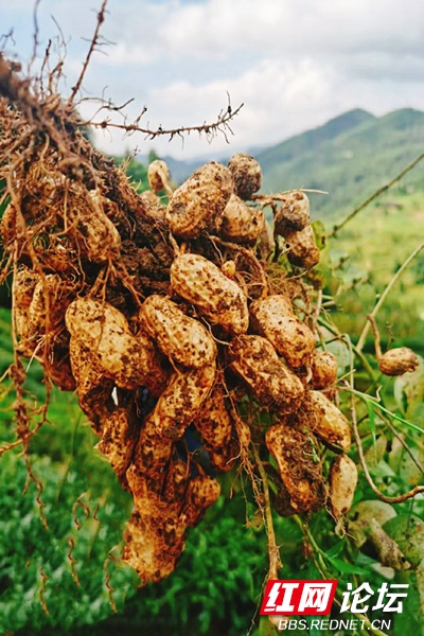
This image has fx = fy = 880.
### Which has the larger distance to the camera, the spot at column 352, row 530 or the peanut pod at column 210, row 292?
the spot at column 352, row 530

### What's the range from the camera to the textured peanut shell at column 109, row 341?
31.8cm

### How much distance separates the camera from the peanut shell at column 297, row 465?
33.8cm

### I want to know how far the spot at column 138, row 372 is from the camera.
32.2cm

